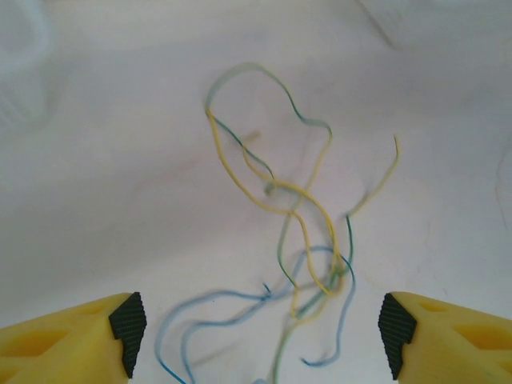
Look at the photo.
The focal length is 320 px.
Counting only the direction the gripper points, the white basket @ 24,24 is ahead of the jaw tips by 22 cm.
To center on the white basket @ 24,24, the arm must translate left.
